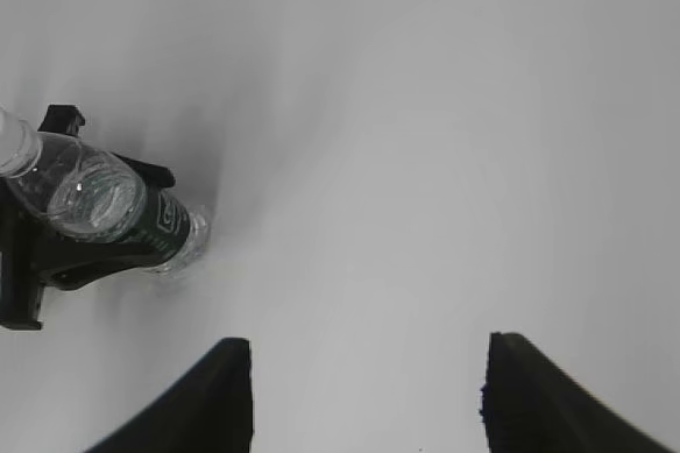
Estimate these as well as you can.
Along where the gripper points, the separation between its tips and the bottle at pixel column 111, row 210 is 235 mm.
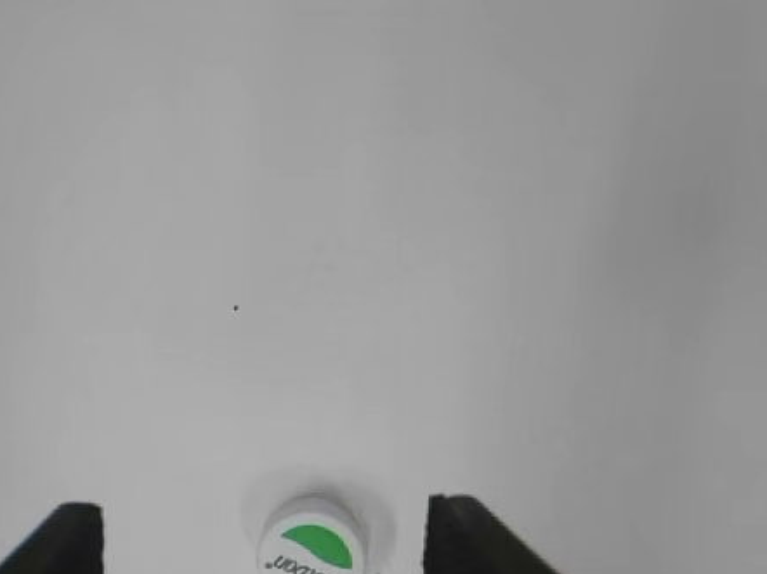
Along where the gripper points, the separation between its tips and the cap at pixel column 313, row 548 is 97 mm.
